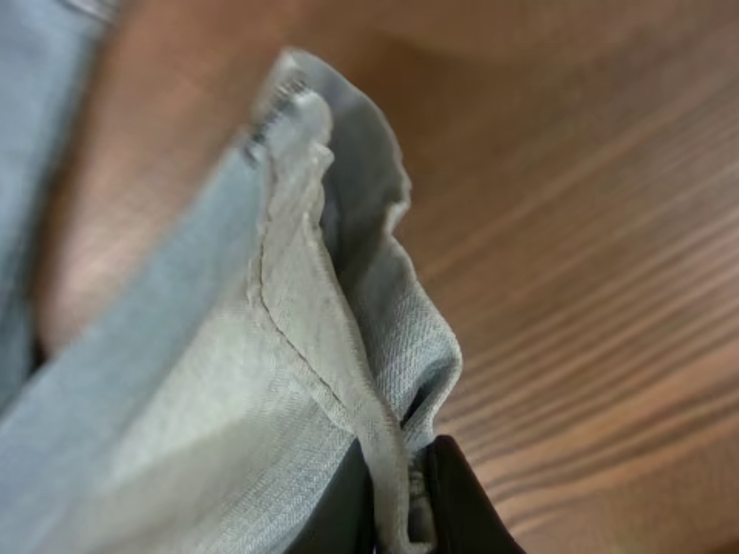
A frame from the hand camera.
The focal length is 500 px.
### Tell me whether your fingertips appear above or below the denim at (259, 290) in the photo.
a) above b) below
b)

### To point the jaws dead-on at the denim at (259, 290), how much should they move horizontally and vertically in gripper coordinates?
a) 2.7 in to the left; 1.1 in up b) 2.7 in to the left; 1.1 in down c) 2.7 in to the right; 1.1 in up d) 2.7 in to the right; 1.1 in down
b)

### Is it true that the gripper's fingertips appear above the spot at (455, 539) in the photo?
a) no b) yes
b)

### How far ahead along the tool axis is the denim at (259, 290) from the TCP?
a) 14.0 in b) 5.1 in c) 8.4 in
b)

